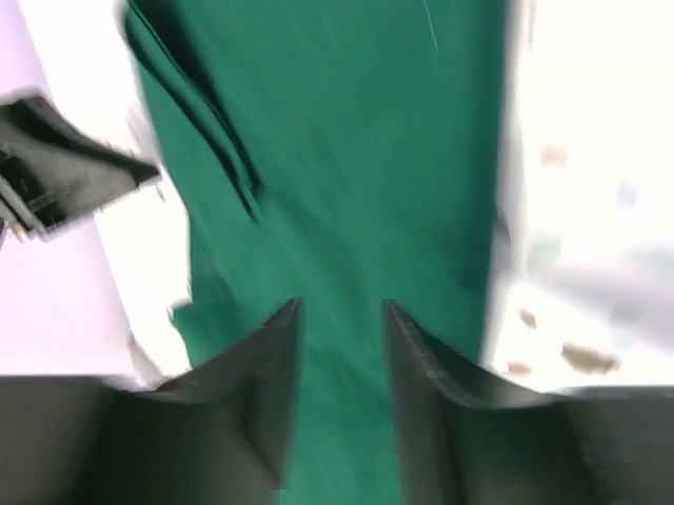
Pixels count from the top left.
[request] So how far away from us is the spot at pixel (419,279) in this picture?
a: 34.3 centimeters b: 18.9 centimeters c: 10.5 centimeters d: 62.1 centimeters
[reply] b
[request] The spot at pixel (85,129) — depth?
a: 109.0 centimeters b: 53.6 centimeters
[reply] b
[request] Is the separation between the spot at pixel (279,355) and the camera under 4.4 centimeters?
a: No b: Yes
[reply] a
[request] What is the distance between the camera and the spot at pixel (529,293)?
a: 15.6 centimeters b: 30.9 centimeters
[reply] a
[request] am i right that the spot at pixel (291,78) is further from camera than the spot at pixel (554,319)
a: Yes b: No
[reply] a
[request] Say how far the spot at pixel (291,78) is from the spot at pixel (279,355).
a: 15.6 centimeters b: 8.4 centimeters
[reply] a
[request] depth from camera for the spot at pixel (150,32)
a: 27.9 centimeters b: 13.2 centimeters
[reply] a
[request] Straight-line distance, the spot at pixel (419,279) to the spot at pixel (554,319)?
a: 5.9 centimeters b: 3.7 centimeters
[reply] a
